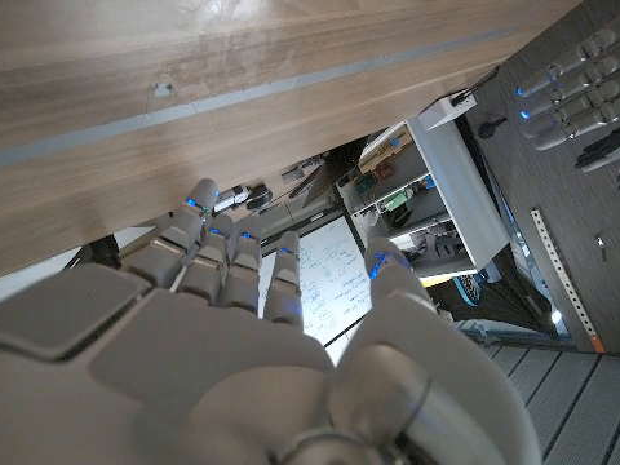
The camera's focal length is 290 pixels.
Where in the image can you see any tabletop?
column 83, row 78
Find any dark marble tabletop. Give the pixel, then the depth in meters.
not found
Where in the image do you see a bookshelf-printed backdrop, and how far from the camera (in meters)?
not found
